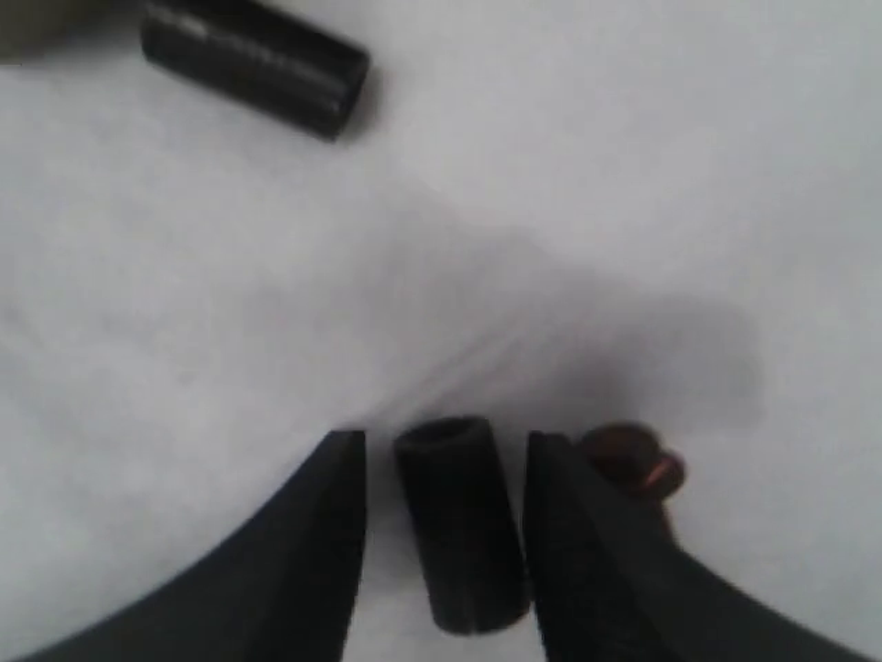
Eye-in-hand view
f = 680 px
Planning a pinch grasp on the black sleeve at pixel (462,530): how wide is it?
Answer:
0.017 meters
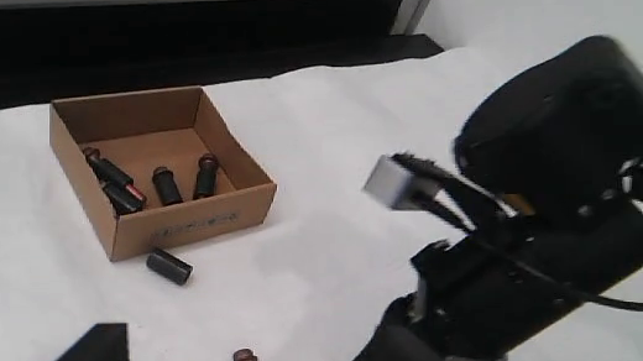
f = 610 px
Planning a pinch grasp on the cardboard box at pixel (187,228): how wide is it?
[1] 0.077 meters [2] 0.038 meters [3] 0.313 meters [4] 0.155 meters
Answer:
[4]
